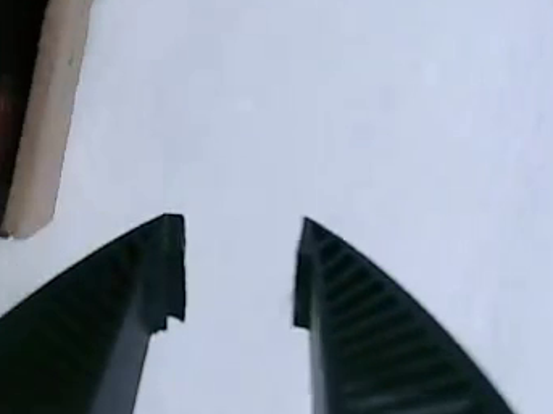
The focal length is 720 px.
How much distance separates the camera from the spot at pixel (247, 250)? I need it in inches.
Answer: 8.9 inches
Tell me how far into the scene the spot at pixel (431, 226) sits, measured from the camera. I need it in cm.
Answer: 23.3 centimetres
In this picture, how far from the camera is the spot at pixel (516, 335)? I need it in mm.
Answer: 240 millimetres
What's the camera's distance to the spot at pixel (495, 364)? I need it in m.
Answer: 0.239 metres
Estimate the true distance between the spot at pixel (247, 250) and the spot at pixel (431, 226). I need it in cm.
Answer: 5.8 centimetres
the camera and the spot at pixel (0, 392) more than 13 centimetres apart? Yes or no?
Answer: No
